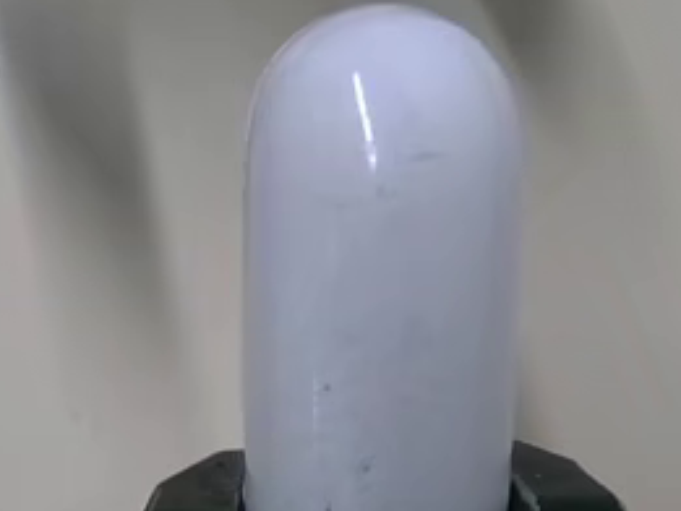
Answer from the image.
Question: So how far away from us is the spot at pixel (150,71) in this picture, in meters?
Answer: 0.185

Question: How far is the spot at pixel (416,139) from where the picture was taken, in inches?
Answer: 2.8

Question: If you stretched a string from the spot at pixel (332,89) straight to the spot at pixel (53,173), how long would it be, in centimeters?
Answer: 11.6

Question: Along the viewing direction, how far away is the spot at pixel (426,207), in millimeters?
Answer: 71

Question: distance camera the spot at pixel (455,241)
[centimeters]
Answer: 7.2

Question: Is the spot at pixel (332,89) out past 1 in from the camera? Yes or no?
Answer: Yes

